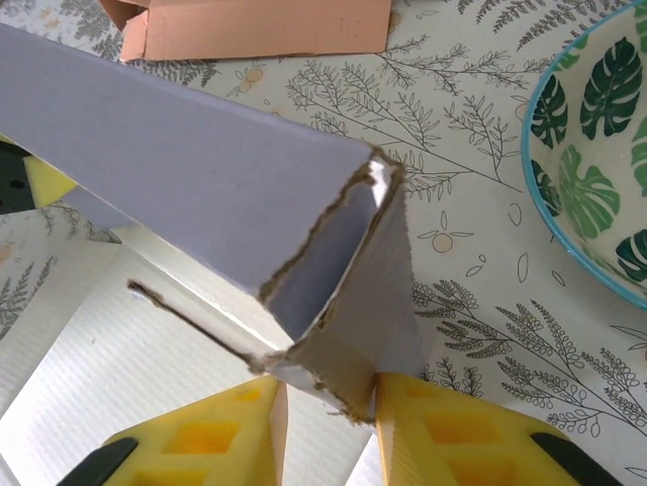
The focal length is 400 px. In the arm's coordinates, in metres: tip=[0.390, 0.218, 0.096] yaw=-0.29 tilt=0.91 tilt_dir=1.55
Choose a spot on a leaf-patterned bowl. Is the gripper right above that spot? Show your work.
Leaf-patterned bowl: pixel (584, 124)
Spot straight below the gripper: (331, 393)
Gap right in the picture ≈ 0.088 m
Gap up in the picture ≈ 0.096 m
Picture right, in the arm's axes = (cos(yaw), sin(yaw)) = (cos(-0.29), sin(-0.29)) = (0.958, -0.286)
Picture up, in the arm's axes = (-sin(yaw), cos(yaw)) = (0.286, 0.958)
Move = gap right * picture right + gap up * picture up = 0.088 * (0.958, -0.286) + 0.096 * (0.286, 0.958) = (0.112, 0.067) m
Goal = tip + move = (0.390, 0.218) + (0.112, 0.067) = (0.502, 0.285) m
Distance to move = sqrt(0.112^2 + 0.067^2) = 0.131 m
Lined up (within 0.02 m)? 0.131 >= 0.02, so no
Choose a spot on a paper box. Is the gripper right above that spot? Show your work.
Paper box: pixel (163, 29)
Spot straight below the gripper: (331, 393)
Gap right in the picture ≈ -0.145 m
Gap up in the picture ≈ 0.259 m
Picture right, in the arm's axes = (cos(yaw), sin(yaw)) = (cos(-0.29), sin(-0.29)) = (0.958, -0.286)
Picture up, in the arm's axes = (-sin(yaw), cos(yaw)) = (0.286, 0.958)
Move = gap right * picture right + gap up * picture up = -0.145 * (0.958, -0.286) + 0.259 * (0.286, 0.958) = (-0.065, 0.290) m
Goal = tip + move = (0.390, 0.218) + (-0.065, 0.290) = (0.325, 0.508) m
Distance to move = sqrt((-0.065)^2 + 0.290^2) = 0.297 m
Lined up (within 0.02 m)? 0.297 >= 0.02, so no
